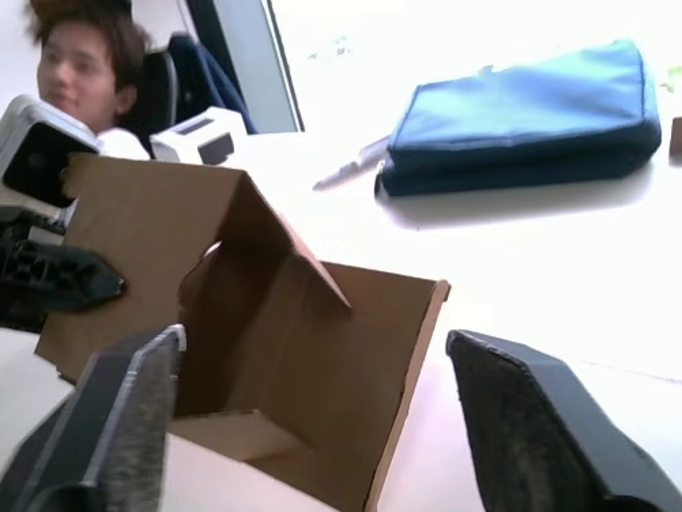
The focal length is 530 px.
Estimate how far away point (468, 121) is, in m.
0.479
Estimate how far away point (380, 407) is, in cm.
23.3
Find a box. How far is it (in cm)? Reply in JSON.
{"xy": [256, 289], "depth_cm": 24.4}
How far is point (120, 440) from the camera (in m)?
0.068
